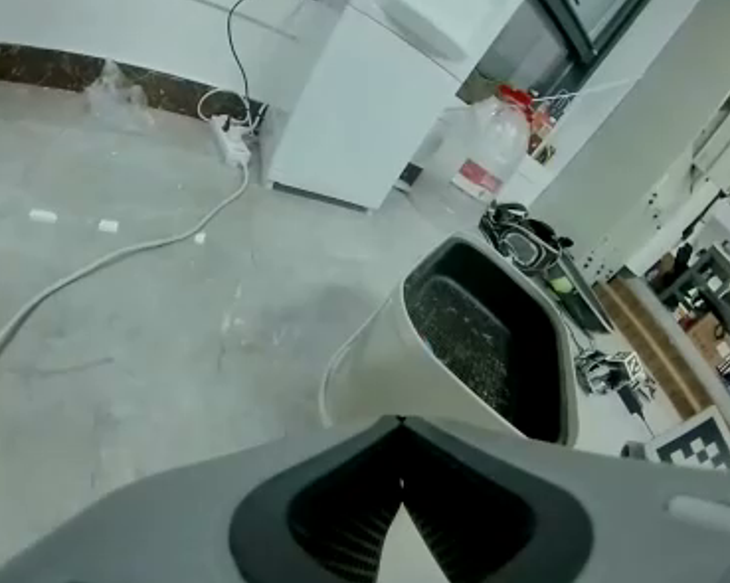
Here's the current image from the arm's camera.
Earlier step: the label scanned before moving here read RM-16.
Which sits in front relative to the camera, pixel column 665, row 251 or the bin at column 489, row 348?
the bin at column 489, row 348
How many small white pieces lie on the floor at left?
There are three small white pieces on the floor.
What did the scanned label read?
RM-16
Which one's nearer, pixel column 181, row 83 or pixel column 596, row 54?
pixel column 181, row 83
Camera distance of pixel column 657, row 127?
89.8 cm
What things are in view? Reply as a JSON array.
["bin", "gripper", "power strip", "cable", "white cabinet", "plastic jug", "checkered marker board"]
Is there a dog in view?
No, there is no dog in view.
